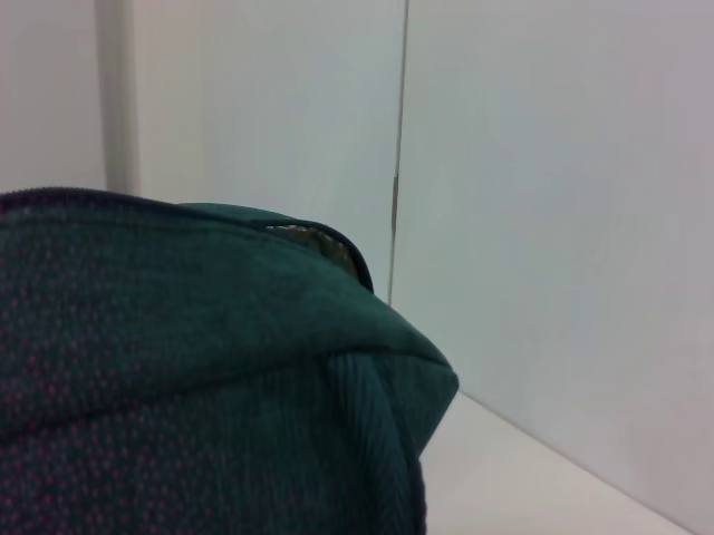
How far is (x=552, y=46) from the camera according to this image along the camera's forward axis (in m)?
0.373

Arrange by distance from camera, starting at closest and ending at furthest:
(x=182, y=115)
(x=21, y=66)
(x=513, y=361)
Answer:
(x=513, y=361)
(x=182, y=115)
(x=21, y=66)

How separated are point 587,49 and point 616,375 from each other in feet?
0.582

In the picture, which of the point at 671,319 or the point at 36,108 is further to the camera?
the point at 36,108

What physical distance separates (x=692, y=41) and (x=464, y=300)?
21.4cm

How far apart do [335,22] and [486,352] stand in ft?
0.925

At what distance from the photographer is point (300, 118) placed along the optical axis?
1.967 ft

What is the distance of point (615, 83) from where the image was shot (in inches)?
13.68

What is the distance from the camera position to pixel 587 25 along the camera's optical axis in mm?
354

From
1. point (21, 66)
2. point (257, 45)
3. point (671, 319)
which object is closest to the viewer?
point (671, 319)

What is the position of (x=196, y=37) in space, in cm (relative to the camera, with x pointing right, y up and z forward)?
(-19.0, 26.4, 77.2)

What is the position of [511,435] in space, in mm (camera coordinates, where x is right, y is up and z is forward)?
(98, -110, 451)

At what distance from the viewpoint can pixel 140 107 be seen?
1.000m

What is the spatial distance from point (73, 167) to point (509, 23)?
3.439 feet

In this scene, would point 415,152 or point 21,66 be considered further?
point 21,66

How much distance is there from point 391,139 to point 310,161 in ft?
0.391

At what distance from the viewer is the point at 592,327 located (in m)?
0.385

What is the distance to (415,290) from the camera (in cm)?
50.7

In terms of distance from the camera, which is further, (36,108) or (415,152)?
(36,108)

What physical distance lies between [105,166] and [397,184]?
3.061 ft

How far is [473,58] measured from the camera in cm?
41.9

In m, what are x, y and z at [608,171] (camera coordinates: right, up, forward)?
(0.129, 0.052, 0.359)

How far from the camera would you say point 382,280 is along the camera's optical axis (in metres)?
0.540
